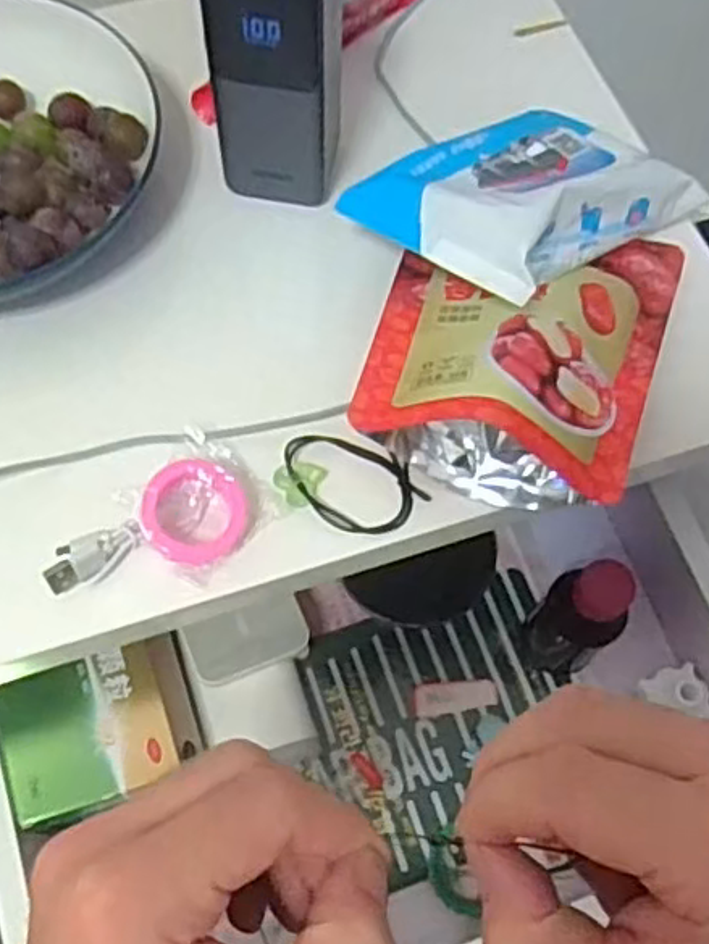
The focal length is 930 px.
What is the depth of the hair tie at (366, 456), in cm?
42.5
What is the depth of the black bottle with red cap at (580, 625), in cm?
50.6
